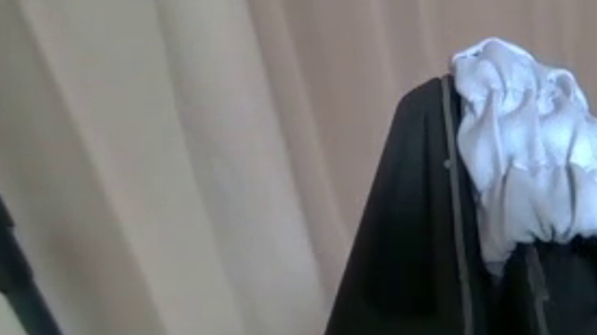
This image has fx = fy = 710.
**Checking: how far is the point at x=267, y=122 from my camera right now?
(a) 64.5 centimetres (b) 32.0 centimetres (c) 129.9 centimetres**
a

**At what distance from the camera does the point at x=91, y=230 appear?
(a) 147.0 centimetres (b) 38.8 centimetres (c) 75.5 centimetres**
c

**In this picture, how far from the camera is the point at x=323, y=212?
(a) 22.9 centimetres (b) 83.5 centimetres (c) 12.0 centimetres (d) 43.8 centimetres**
b

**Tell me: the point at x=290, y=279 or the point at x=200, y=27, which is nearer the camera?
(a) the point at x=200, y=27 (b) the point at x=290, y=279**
a

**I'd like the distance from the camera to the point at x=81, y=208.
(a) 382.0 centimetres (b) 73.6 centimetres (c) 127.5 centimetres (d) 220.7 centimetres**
b

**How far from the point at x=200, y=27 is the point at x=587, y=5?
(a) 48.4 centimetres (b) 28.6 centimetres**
a

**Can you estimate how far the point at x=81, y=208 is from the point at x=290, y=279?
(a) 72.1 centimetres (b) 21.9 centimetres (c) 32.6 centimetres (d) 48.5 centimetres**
b

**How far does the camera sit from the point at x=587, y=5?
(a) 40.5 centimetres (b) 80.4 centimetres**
b

